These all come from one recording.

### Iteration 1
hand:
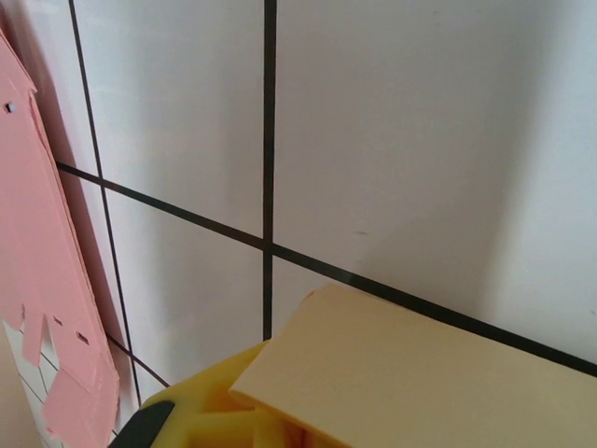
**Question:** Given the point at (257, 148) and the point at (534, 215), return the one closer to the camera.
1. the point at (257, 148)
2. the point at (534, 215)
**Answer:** 2


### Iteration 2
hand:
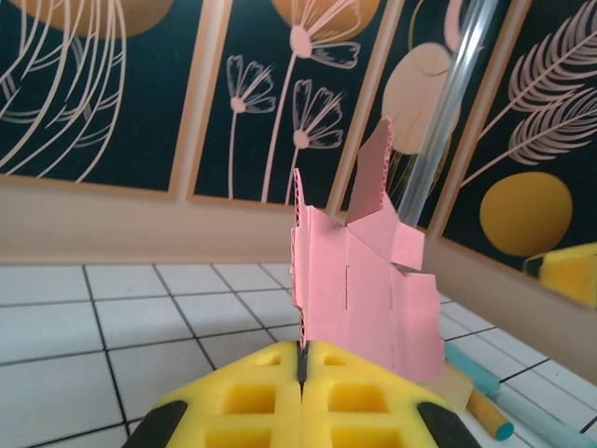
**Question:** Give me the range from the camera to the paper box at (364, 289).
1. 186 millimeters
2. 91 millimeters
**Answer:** 1


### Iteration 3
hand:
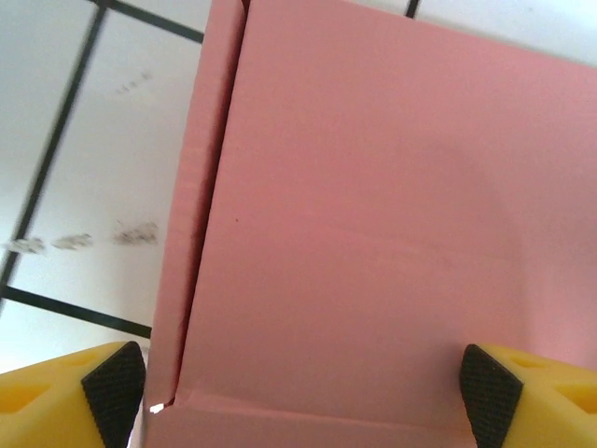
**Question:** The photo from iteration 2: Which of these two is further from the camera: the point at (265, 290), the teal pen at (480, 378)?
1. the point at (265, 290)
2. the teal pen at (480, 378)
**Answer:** 1

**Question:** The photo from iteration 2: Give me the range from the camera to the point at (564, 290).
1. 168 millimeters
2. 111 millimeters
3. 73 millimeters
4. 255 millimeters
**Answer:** 4

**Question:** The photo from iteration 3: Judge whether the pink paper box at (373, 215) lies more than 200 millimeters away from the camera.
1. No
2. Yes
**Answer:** 1

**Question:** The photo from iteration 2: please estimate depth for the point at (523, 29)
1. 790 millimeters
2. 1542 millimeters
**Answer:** 1

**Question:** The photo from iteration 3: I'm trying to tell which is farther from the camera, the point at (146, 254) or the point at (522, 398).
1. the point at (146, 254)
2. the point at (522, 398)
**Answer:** 1

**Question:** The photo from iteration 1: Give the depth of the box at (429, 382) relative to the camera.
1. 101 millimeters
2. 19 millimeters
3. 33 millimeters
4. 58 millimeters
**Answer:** 4

